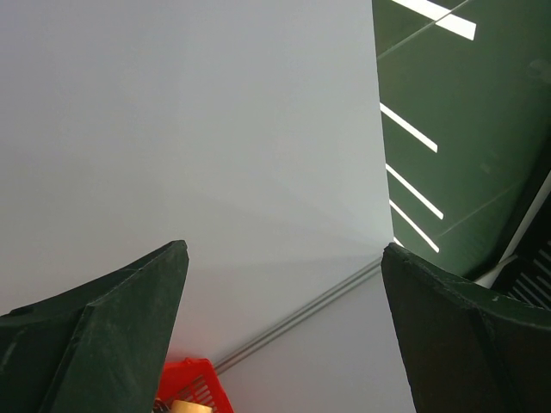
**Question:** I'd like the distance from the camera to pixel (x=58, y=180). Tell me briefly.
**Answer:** 454 millimetres or so.

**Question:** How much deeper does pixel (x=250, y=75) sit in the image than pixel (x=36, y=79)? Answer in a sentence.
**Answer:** Depth difference is 128 millimetres.

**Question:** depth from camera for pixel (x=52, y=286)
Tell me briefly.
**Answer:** Around 567 millimetres.

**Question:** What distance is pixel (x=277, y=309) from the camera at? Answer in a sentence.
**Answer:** The depth is 1050 millimetres.

